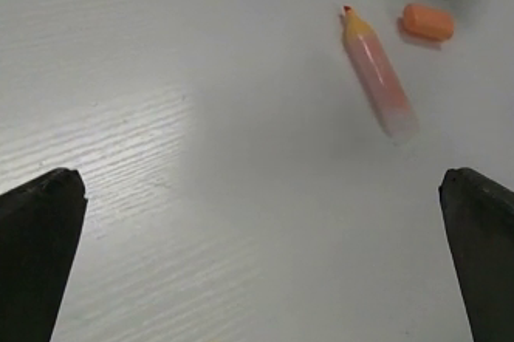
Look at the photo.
**The orange pen at (364, 50): left or right of the hand?**
The answer is right.

**Going 50 centimeters along the direction the fingers point: short of the orange pen at (364, 50) still? (yes/no)**
No.

